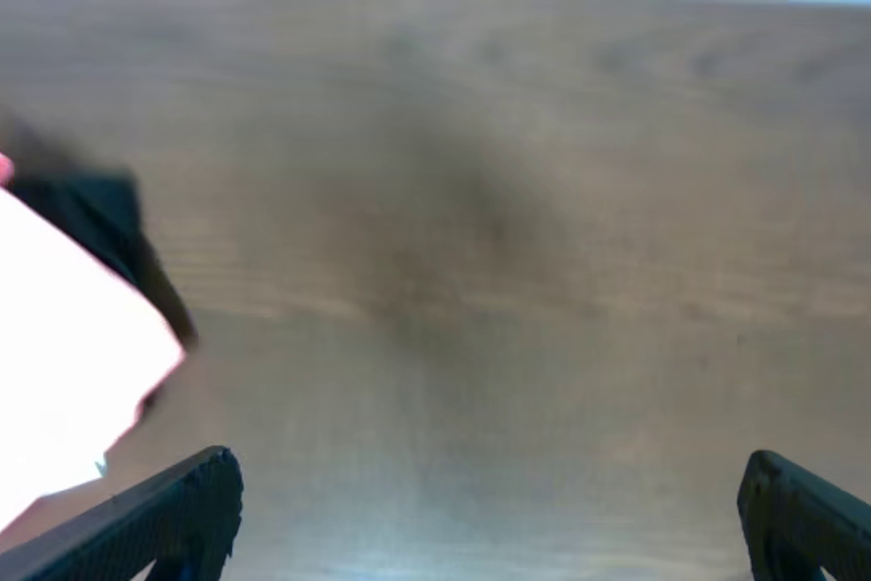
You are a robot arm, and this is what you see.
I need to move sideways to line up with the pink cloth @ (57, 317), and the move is 263 mm to the left.
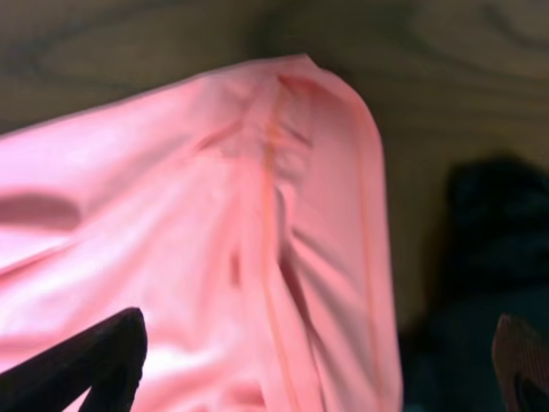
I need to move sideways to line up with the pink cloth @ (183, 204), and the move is 83 mm to the left.
